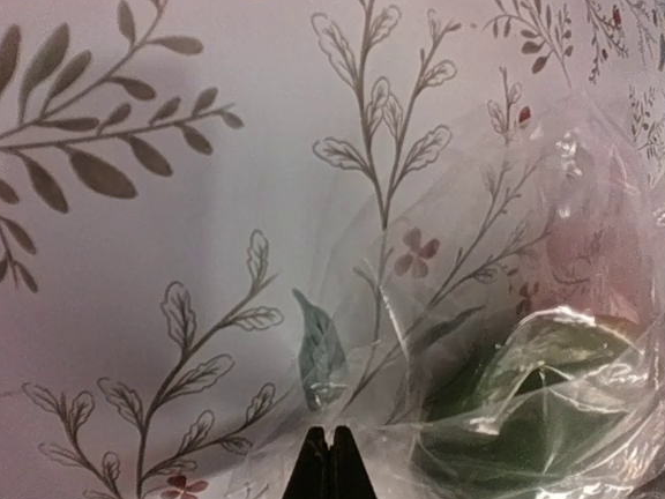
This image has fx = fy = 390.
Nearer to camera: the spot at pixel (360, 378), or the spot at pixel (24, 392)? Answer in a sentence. For the spot at pixel (360, 378) versus the spot at pixel (24, 392), closer to the camera is the spot at pixel (24, 392).
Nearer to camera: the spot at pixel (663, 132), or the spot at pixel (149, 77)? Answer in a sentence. For the spot at pixel (663, 132) versus the spot at pixel (149, 77), closer to the camera is the spot at pixel (149, 77).
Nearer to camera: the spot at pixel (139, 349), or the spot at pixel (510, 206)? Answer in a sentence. For the spot at pixel (139, 349) versus the spot at pixel (510, 206), closer to the camera is the spot at pixel (139, 349).
